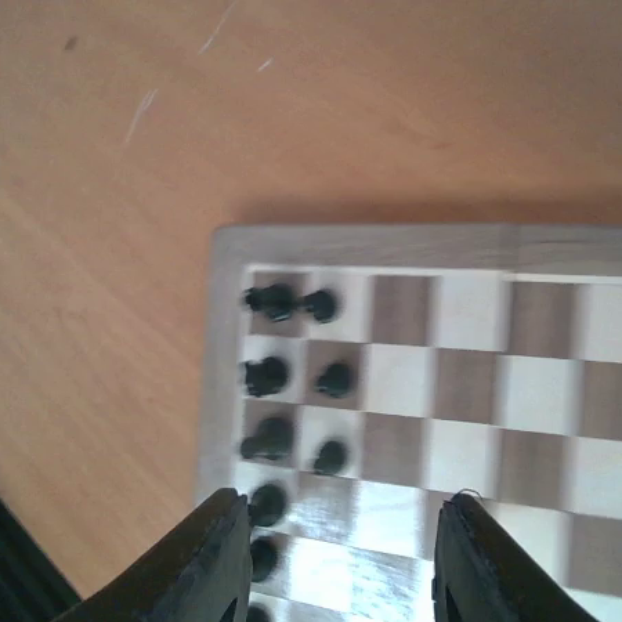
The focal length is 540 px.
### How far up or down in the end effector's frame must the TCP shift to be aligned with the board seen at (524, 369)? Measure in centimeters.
The up/down move of the end effector in its own frame that lines it up with the board seen at (524, 369) is 3.9 cm down.

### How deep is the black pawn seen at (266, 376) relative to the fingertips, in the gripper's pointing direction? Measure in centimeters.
The approach depth from the fingertips to the black pawn seen at (266, 376) is about 13.3 cm.

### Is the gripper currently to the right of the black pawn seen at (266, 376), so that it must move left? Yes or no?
Yes.

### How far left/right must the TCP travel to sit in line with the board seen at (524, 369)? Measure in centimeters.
The arm's lateral step to align the jaws with the board is 7.2 cm right.

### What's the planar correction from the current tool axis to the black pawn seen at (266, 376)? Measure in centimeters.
To center the black pawn seen at (266, 376) on the tool axis, the gripper moves 3.7 cm left and 4.9 cm down.

